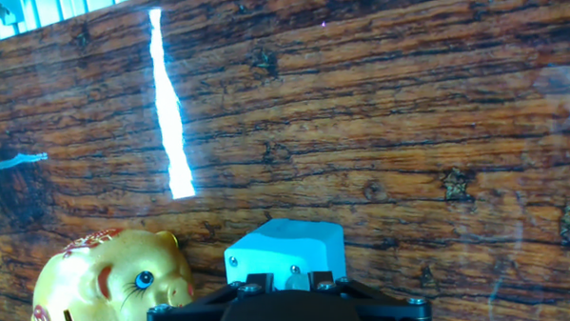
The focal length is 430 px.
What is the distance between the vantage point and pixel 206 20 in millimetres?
377

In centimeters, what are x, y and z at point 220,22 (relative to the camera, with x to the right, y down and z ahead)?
(-5.5, -11.7, 37.1)

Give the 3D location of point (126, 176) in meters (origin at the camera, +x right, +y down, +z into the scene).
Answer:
(-0.170, 0.017, 0.464)

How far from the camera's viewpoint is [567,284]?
0.938 feet

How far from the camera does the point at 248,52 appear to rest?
364 millimetres

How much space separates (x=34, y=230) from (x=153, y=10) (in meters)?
0.35

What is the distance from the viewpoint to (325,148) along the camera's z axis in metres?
0.35

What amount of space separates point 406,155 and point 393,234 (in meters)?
0.07

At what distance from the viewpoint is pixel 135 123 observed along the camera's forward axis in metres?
0.44

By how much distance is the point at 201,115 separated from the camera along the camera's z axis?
1.314 ft

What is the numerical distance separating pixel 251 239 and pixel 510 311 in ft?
0.65

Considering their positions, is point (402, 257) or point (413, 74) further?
point (402, 257)

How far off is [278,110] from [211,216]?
0.13 m

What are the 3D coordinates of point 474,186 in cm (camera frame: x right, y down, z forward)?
(13.3, 1.8, 30.1)

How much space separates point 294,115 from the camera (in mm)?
356

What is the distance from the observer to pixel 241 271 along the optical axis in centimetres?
32.0

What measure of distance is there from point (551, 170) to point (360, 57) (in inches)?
5.91

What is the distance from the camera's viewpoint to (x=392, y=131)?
0.32 meters

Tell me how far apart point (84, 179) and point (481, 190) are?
16.37 inches

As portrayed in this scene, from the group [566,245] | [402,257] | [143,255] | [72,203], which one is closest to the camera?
[566,245]

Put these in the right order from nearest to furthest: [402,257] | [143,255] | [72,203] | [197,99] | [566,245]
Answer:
1. [566,245]
2. [402,257]
3. [143,255]
4. [197,99]
5. [72,203]

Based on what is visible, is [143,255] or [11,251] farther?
[11,251]

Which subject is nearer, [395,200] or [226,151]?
[395,200]
